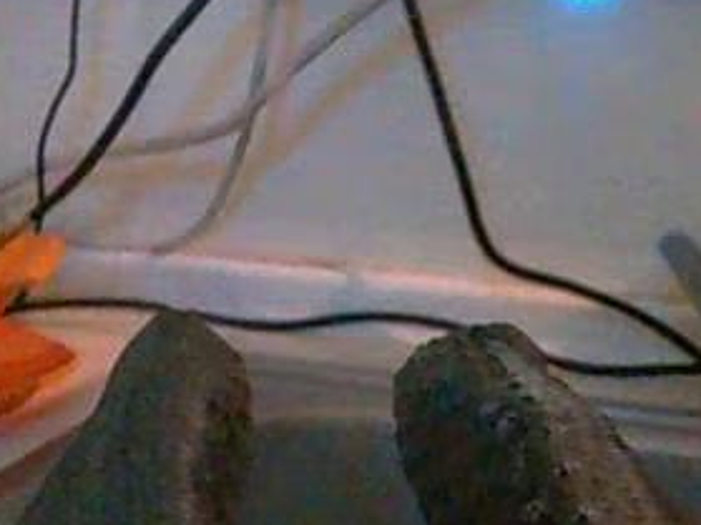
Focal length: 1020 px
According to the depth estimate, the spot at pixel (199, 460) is 7.6 cm from the camera.
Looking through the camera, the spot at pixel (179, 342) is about 9.5 cm away.
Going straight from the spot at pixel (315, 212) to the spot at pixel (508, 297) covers 11.2 cm.
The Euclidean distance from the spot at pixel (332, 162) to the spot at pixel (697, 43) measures 18.3 cm.
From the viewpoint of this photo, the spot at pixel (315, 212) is 54.4 cm away.
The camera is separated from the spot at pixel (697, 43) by 48.1 cm.
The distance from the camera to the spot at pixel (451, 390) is 9.2 cm.
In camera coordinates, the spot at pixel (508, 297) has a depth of 51.5 cm.
